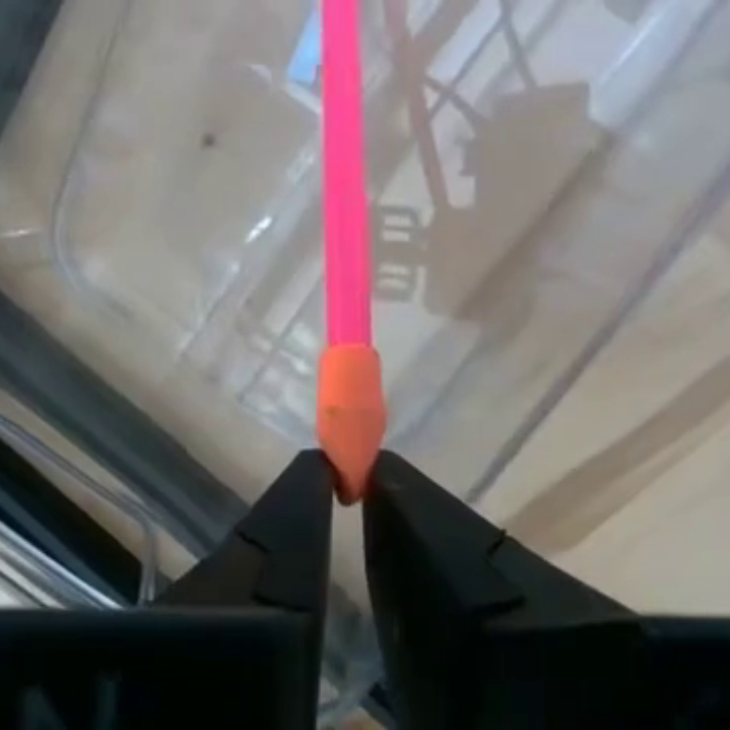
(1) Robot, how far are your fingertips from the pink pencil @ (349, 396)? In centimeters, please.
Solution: about 1.9 cm
